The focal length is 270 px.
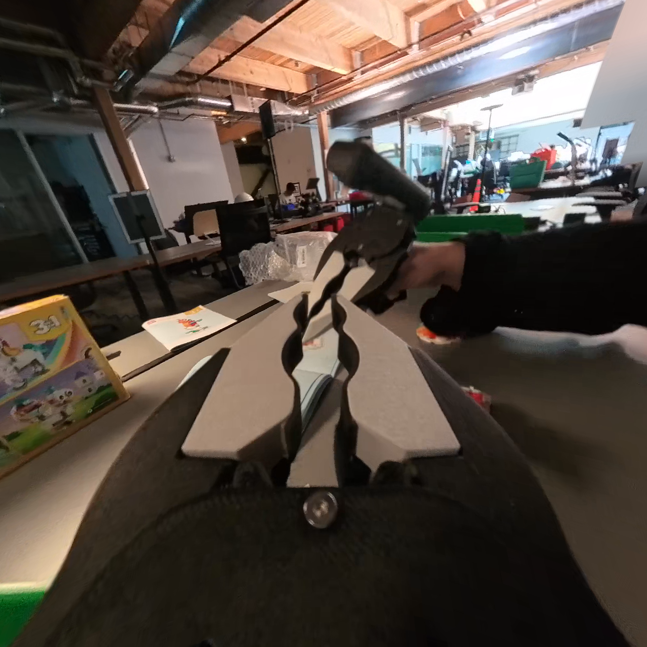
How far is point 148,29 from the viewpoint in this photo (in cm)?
363.2

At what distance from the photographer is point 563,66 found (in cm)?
453.0

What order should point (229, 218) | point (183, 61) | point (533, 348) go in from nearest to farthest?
point (533, 348) → point (229, 218) → point (183, 61)

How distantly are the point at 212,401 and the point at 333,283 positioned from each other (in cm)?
22.4

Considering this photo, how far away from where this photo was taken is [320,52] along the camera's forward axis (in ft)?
16.277

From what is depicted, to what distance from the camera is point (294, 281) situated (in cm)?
71.2

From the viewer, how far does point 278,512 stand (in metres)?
0.049

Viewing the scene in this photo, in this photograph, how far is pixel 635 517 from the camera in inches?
6.63

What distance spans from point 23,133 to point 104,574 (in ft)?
22.199

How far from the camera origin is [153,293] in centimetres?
355.2

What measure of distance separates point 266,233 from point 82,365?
215.9cm

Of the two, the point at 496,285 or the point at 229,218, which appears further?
the point at 229,218

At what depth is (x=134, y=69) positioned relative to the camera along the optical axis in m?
3.559

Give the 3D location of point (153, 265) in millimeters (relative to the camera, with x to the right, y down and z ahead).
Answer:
(-1257, -426, 2003)

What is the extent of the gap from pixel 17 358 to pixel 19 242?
3.037 meters

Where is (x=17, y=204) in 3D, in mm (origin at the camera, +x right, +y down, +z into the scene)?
(-4855, -1896, 4309)

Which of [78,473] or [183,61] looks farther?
[183,61]
